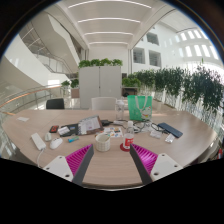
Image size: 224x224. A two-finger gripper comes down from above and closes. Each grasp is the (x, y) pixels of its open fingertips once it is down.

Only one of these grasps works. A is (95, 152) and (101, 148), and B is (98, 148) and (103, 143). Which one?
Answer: B

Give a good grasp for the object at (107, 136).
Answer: [[95, 142], [110, 142]]

